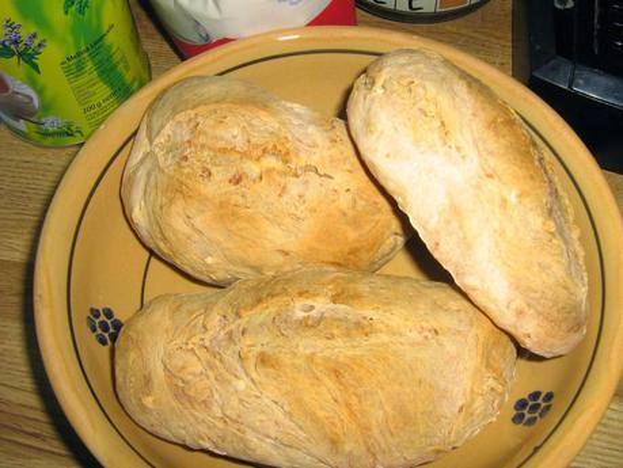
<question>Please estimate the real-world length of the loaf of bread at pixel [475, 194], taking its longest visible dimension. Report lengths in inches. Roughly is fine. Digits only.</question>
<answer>8</answer>
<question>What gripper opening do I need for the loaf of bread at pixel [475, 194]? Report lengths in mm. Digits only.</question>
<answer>83</answer>
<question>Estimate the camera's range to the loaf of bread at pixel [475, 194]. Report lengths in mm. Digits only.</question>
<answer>604</answer>
